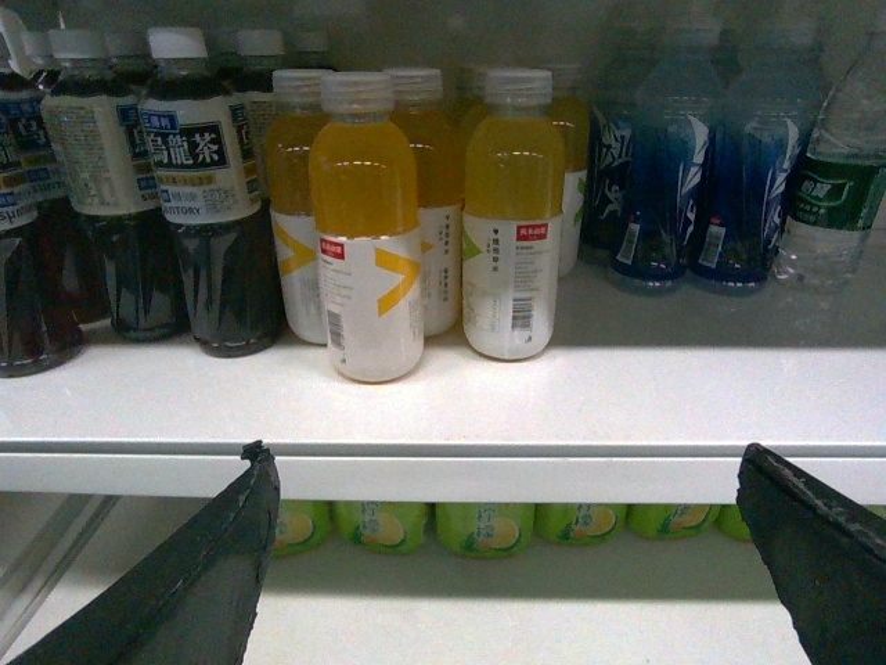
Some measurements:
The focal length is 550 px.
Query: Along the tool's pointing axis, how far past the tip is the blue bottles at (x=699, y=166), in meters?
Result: 0.392 m
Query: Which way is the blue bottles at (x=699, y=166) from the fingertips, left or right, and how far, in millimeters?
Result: 187 mm to the right
